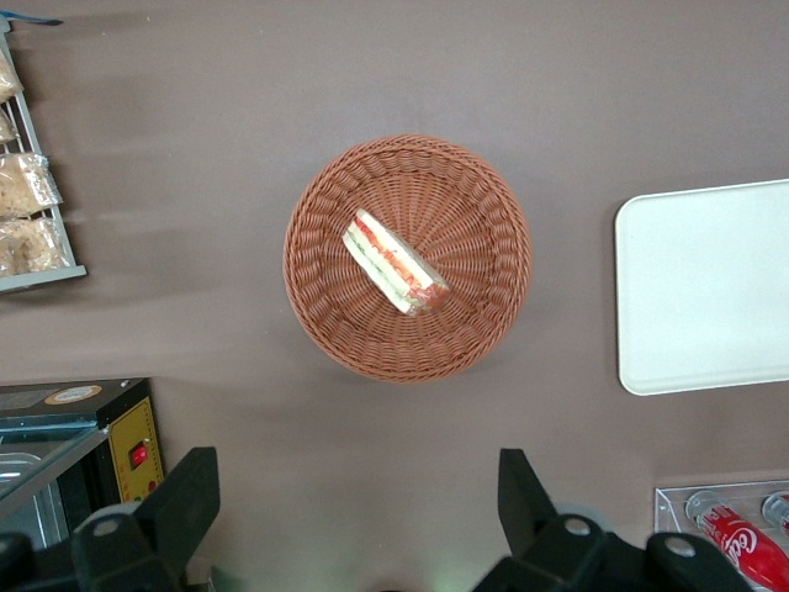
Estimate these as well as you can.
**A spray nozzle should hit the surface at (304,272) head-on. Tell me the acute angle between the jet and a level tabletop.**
32°

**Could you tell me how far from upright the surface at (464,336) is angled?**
45°

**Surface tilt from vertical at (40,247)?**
87°

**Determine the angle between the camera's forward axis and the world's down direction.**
10°

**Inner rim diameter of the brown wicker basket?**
11 inches

